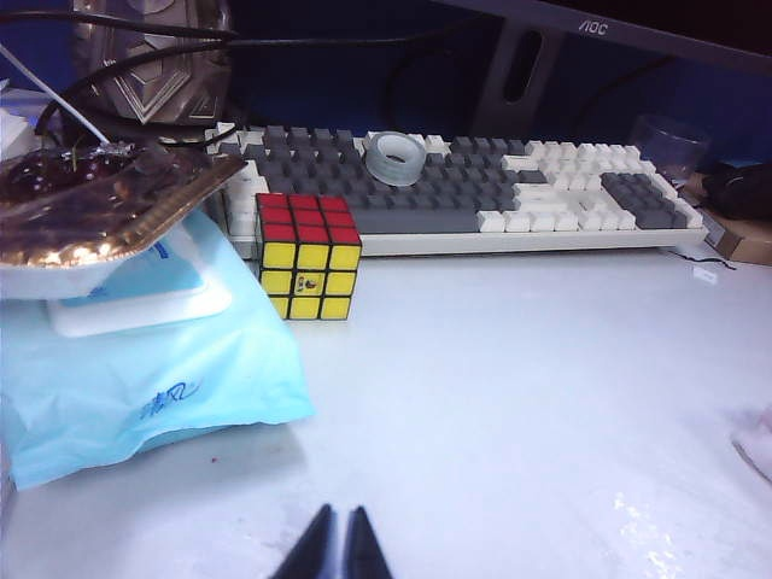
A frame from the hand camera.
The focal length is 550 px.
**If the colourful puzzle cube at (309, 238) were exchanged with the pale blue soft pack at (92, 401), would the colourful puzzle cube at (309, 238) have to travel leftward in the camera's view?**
yes

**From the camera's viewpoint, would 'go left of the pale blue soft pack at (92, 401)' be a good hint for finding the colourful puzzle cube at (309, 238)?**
no

